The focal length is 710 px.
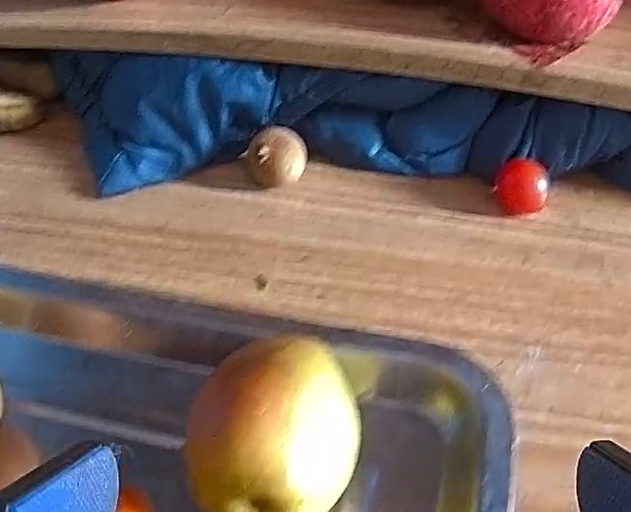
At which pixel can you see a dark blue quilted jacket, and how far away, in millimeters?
(434,134), 333 millimeters

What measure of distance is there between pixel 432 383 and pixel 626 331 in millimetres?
92

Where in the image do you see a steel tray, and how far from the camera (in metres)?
(472, 382), 0.240 metres

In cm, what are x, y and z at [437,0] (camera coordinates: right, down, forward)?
(5.8, -12.4, 32.5)

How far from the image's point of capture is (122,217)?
0.326 m

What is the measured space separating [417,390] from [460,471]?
34mm

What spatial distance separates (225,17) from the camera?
1.069 ft

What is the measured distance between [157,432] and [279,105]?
0.168 meters

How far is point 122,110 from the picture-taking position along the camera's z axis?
33.8 cm

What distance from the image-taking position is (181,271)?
0.985ft

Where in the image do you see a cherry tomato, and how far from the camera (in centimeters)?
(519,187), 31.4 centimeters

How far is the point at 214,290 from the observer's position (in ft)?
0.961

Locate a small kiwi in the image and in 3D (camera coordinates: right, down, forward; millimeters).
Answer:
(276, 157), at (-18, -45, 323)

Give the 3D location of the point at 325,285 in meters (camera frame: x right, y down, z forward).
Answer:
(0.004, 0.012, 0.295)

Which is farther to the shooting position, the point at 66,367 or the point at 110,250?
the point at 110,250

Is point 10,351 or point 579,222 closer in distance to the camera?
point 10,351

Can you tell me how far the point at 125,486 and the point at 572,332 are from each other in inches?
7.07

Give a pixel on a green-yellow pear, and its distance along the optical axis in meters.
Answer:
(274, 448), 0.187 meters

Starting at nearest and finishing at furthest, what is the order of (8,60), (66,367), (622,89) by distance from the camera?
(66,367) < (622,89) < (8,60)

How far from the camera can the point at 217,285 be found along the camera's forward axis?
0.295 meters

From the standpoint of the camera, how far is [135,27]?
324mm

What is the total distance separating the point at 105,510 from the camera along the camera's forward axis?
11.6 cm
